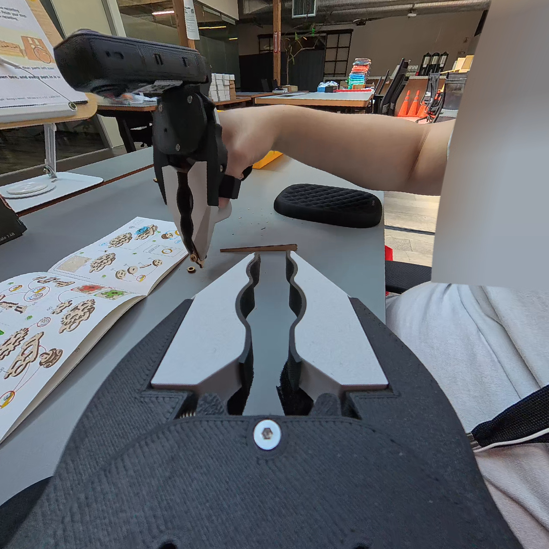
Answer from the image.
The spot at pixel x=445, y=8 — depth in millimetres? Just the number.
4999
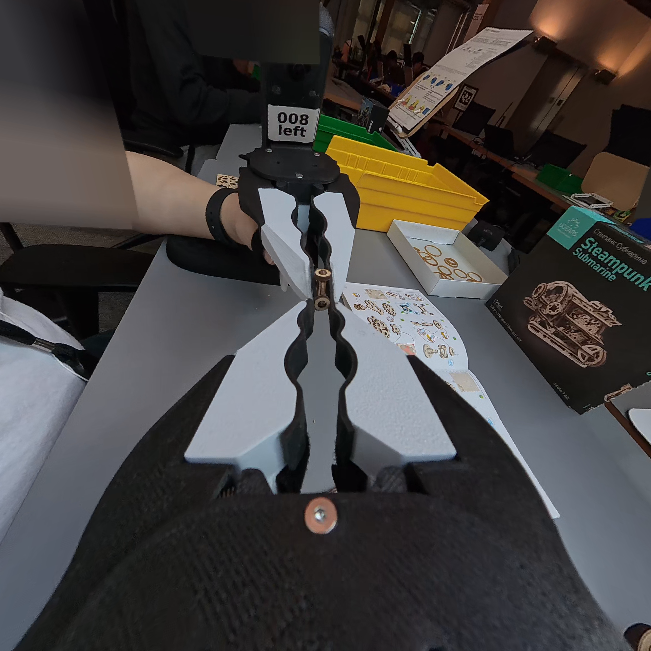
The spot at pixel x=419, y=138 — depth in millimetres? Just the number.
3807
